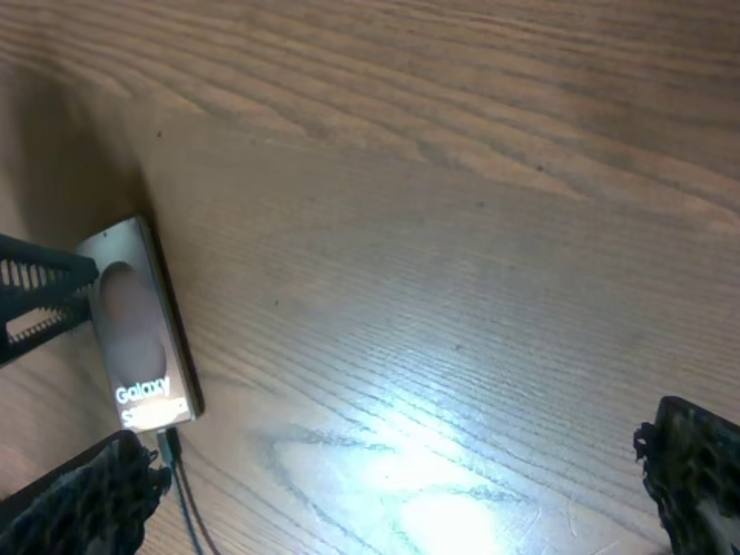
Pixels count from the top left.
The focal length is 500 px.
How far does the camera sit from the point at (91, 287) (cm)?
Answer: 40.1 cm
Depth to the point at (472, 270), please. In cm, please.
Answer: 30.3 cm
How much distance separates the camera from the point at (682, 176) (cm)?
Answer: 26.2 cm
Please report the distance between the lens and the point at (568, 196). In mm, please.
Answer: 283 mm
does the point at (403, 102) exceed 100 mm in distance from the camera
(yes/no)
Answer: yes
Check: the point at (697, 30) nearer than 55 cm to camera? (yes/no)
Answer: yes
